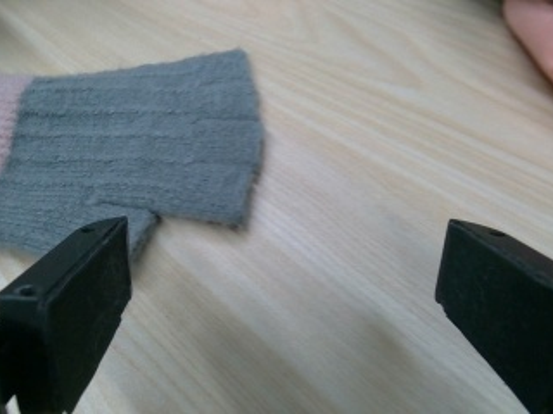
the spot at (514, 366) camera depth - 7.5 centimeters.
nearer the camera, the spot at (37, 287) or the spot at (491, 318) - The spot at (37, 287).
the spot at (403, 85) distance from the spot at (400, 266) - 8.9 centimeters.
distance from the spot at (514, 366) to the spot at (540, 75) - 15.8 centimeters.
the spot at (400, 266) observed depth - 13.5 centimeters.
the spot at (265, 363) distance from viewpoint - 11.9 centimeters.
